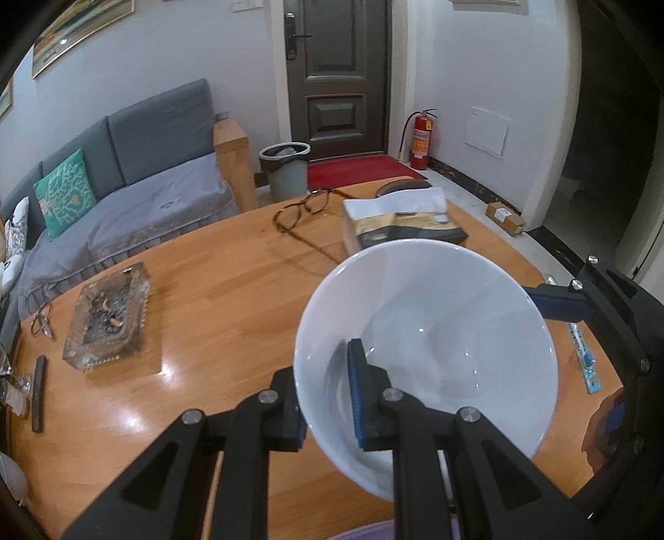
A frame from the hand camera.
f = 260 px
<question>What is the depth value of pixel (169, 271)? Roughly is fine. Answer in a sentence.</question>
<answer>Pixel (169, 271) appears at a camera distance of 0.36 m.</answer>
<question>Order pixel (230, 370) and pixel (142, 203) by distance to the camera: which is closest? Answer in a sentence.</question>
<answer>Of pixel (230, 370) and pixel (142, 203), nearest the camera position is pixel (230, 370).</answer>
<question>depth from camera for pixel (187, 341)
Roughly is fine. Answer in a sentence.</question>
<answer>Measured from the camera, pixel (187, 341) is 0.27 m away.</answer>
<question>Would pixel (462, 94) be more than 0.64 m from the camera in this shot? Return a boolean.</question>
<answer>True</answer>
<question>Guess how far pixel (479, 335) is from the lens. Roughly is fine. Answer in a sentence.</question>
<answer>Along the camera's viewing axis, pixel (479, 335) is 0.12 m out.</answer>
<question>I'd like the distance from the camera to pixel (159, 385). Roughly is fine. Answer in a sentence.</question>
<answer>From the viewpoint of this photo, pixel (159, 385) is 0.23 m away.</answer>
<question>How much is the distance from pixel (462, 94) to pixel (187, 341)? Roughly is fine. Answer in a sentence.</question>
<answer>The distance of pixel (462, 94) from pixel (187, 341) is about 1.94 m.</answer>
